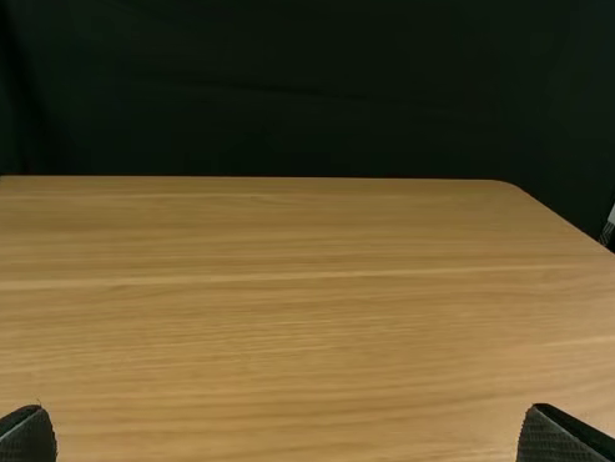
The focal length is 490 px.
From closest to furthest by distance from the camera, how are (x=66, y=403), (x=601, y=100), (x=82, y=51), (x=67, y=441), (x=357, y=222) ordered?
1. (x=67, y=441)
2. (x=66, y=403)
3. (x=357, y=222)
4. (x=82, y=51)
5. (x=601, y=100)

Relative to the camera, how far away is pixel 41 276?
1.270 ft

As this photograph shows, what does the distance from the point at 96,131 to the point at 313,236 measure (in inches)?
13.84

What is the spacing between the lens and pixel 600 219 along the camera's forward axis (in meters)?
0.811

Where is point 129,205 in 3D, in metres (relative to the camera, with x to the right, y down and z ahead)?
(-0.193, -0.028, 0.516)

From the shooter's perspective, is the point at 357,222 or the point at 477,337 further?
the point at 357,222

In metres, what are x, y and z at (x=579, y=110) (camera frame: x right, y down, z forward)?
(0.390, -0.173, 0.720)

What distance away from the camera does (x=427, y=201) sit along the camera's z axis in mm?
605

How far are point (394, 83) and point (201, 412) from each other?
523 mm

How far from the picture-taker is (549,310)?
0.425m

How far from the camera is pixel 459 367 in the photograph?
1.141 ft

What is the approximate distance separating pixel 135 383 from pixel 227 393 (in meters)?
0.059

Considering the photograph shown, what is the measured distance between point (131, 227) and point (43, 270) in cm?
9.9

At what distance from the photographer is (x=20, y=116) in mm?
619

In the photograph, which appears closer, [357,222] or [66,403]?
[66,403]

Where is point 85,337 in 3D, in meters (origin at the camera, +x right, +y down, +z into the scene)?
(-0.157, 0.076, 0.331)

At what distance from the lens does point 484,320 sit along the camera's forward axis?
1.322ft

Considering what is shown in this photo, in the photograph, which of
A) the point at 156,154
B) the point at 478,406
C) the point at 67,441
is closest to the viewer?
the point at 67,441

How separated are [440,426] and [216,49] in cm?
51.3

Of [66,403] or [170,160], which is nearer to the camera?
[66,403]

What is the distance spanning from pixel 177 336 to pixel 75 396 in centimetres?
8.0

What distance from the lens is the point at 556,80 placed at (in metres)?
0.696

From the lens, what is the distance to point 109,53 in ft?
1.969
